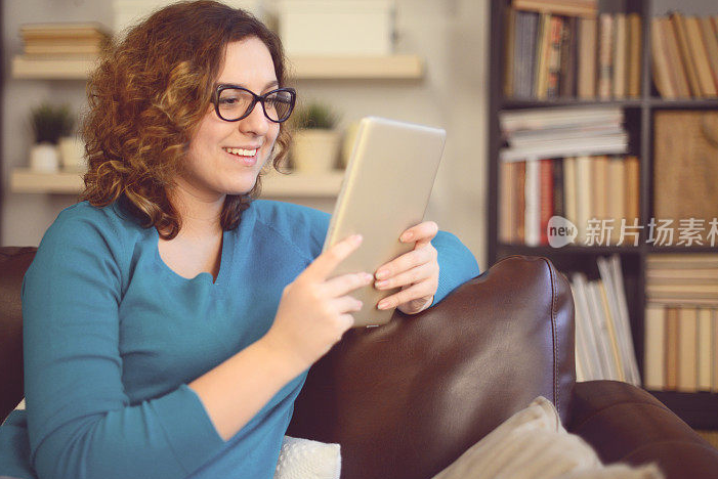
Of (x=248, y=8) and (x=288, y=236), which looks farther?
(x=248, y=8)

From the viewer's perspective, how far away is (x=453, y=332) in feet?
3.70

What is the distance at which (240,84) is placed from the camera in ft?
3.30

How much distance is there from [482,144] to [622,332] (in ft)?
2.73

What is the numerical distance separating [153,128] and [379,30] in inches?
58.5

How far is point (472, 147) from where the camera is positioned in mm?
2508

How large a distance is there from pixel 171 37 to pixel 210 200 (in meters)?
0.26

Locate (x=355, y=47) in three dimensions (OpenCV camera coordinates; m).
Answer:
(-0.01, -0.67, 2.32)

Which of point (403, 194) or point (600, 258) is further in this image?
point (600, 258)

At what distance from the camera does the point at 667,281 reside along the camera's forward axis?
86.5 inches

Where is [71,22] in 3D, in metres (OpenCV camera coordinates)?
(-1.12, -0.85, 2.60)

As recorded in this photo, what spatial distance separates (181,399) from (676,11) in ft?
7.22

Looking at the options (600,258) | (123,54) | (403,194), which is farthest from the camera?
(600,258)

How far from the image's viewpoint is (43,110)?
8.11 ft

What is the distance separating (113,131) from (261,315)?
0.37m

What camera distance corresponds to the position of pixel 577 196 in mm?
2209

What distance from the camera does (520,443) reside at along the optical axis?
33.4 inches

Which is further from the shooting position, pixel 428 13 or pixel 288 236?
pixel 428 13

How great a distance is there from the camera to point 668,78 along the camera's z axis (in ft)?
7.14

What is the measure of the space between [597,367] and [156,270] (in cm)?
167

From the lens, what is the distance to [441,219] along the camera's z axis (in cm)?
254

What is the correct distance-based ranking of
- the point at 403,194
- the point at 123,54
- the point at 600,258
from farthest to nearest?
the point at 600,258 → the point at 123,54 → the point at 403,194

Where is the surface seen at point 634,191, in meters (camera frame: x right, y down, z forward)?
(0.90, -0.16, 2.17)
